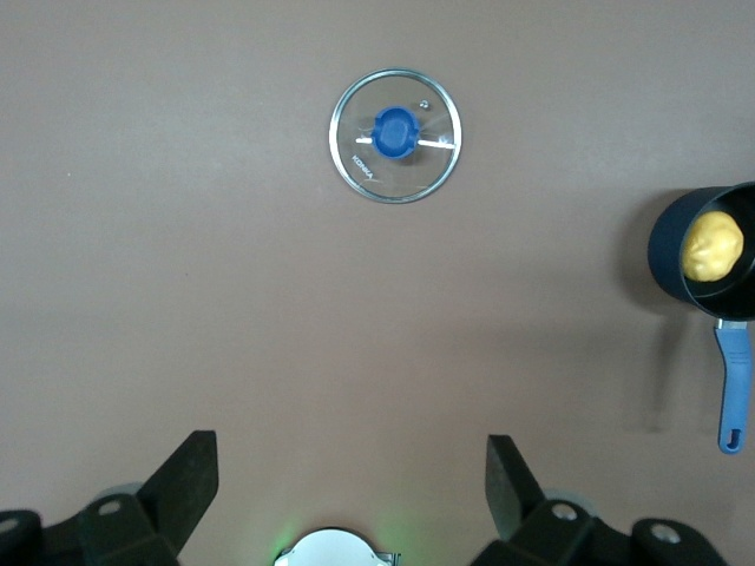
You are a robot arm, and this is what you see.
how wide the blue knob is, in cm? Digits only.

5.4

